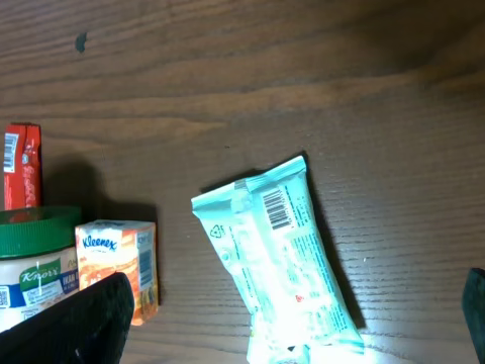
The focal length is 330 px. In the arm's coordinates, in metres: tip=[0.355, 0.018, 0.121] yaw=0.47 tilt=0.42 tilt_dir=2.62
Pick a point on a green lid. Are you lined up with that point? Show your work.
Green lid: at (26, 232)
Going straight down, the gripper lands at: (338, 217)
Gap right in the picture ≈ -0.207 m
Gap up in the picture ≈ -0.012 m
Picture right, in the arm's axes = (cos(yaw), sin(yaw)) = (cos(0.47), sin(0.47)) = (0.892, 0.453)
Picture up, in the arm's axes = (-sin(yaw), cos(yaw)) = (-0.453, 0.892)
Move = gap right × picture right + gap up × picture up = -0.207 × (0.892, 0.453) + (-0.012) × (-0.453, 0.892) = (-0.179, -0.104) m
Target = tip + move = (0.355, 0.018) + (-0.179, -0.104) = (0.176, -0.086) m
Length of the move = √((-0.179)² + (-0.104)²) = 0.207 m
Lined up (within 0.02 m)? 0.207 ≥ 0.02, so no
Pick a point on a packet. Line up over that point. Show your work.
Packet: at (116, 243)
Going straight down, the gripper lands at: (338, 217)
Gap right in the picture ≈ -0.153 m
Gap up in the picture ≈ -0.020 m
Picture right, in the arm's axes = (cos(yaw), sin(yaw)) = (cos(0.47), sin(0.47)) = (0.892, 0.453)
Picture up, in the arm's axes = (-sin(yaw), cos(yaw)) = (-0.453, 0.892)
Move = gap right × picture right + gap up × picture up = -0.153 × (0.892, 0.453) + (-0.020) × (-0.453, 0.892) = (-0.127, -0.087) m
Target = tip + move = (0.355, 0.018) + (-0.127, -0.087) = (0.228, -0.069) m
Length of the move = √((-0.127)² + (-0.087)²) = 0.154 m
Lined up already (within 0.02 m)? 0.154 ≥ 0.02, so no
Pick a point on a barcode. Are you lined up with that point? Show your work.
Barcode: at (273, 198)
Going straight down, the gripper lands at: (338, 217)
Gap right in the picture ≈ -0.041 m
Gap up in the picture ≈ 0.014 m
Picture right, in the arm's axes = (cos(yaw), sin(yaw)) = (cos(0.47), sin(0.47)) = (0.892, 0.453)
Picture up, in the arm's axes = (-sin(yaw), cos(yaw)) = (-0.453, 0.892)
Move = gap right × picture right + gap up × picture up = -0.041 × (0.892, 0.453) + 0.014 × (-0.453, 0.892) = (-0.043, -0.006) m
Target = tip + move = (0.355, 0.018) + (-0.043, -0.006) = (0.312, 0.012) m
Length of the move = √((-0.043)² + (-0.006)²) = 0.043 m
Lined up (within 0.02 m)? 0.043 ≥ 0.02, so no
